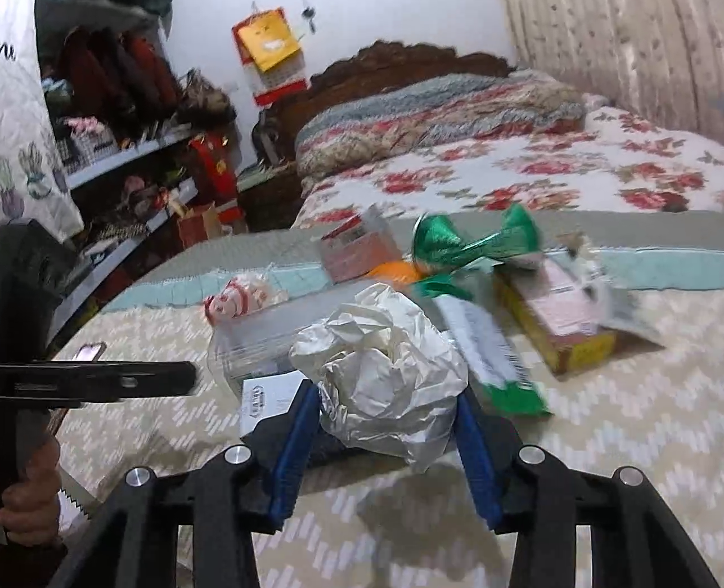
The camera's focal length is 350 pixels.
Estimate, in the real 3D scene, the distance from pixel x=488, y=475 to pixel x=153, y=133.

The distance separating pixel x=488, y=475 and pixel x=153, y=133 is roughly 2.11 m.

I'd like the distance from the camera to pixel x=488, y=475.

The range from the camera to pixel x=488, y=475 is 0.07 m.

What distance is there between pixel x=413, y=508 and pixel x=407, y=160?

Pixel x=413, y=508 and pixel x=407, y=160 sit about 1.24 m from each other.

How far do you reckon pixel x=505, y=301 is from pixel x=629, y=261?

A string stretched from pixel x=505, y=301 to pixel x=629, y=261 would measure 0.16 m.

